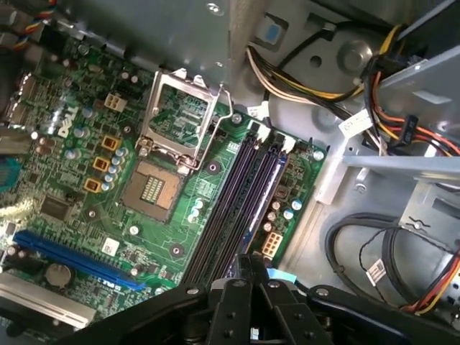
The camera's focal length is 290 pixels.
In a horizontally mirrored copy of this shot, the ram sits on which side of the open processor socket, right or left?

left

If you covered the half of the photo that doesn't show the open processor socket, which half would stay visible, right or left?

left

